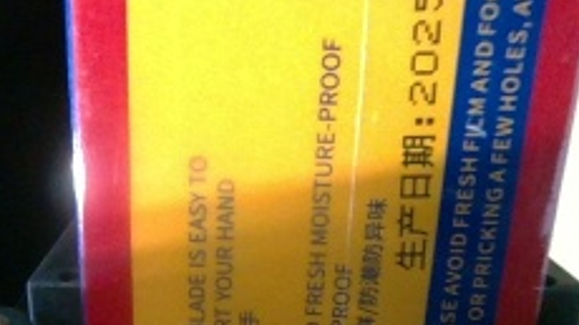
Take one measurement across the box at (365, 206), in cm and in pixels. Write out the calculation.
Physical span: about 5.6 cm
Opposite edges: (81, 206), (552, 206)
Apparent span = 552 - 81 = 471 px
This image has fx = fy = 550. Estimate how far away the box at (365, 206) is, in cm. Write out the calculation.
Distance = focal length * physical span / apparent span = 550 * 5.6 / 471 = 6.5 cm
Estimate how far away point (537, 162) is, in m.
0.063
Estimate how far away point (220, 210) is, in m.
0.065
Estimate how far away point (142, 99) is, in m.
0.061
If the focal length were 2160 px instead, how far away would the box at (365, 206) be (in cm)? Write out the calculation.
Distance = focal length * physical span / apparent span = 2160 * 5.6 / 471 = 25.7 cm
